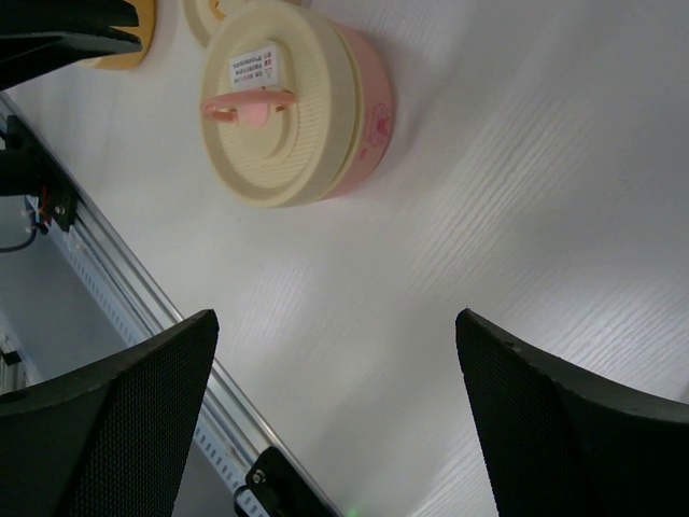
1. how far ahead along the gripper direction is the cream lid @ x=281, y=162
121 mm
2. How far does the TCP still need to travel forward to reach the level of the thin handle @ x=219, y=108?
151 mm
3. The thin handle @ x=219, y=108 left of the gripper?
yes
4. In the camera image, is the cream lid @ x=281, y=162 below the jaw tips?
no
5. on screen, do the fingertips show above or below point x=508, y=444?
above
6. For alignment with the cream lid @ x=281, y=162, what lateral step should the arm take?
32 mm to the left
